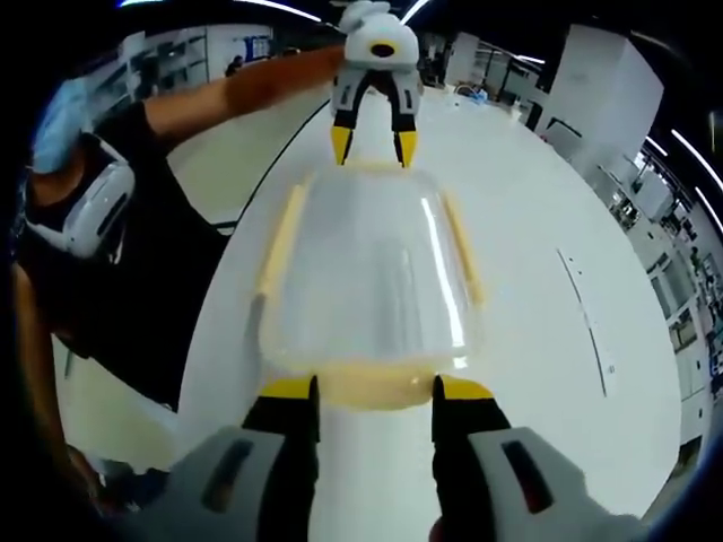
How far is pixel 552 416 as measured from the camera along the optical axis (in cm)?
19.2

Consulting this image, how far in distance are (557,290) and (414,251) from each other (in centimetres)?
26.3

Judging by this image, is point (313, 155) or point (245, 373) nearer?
point (245, 373)

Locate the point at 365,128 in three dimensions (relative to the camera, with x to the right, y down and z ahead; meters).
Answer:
(-0.024, -0.409, 0.578)

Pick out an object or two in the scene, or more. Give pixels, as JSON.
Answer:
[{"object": "thin flat strip", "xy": [582, 299]}, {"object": "white headset", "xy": [85, 215]}]

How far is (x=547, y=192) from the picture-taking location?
0.52 metres

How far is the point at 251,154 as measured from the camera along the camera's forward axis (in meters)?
1.79

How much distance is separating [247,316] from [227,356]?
0.169ft

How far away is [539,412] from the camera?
0.20 m

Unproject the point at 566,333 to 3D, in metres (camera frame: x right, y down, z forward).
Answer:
(0.288, 0.089, 0.263)

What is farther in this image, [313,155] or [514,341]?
[313,155]

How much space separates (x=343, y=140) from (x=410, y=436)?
0.992 ft

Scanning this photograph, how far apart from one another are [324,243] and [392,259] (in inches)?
3.25

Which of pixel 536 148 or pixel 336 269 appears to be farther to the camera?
pixel 536 148

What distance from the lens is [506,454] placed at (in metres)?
0.04

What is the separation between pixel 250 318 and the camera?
0.24 meters

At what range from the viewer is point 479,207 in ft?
1.33

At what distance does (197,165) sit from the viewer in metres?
1.59
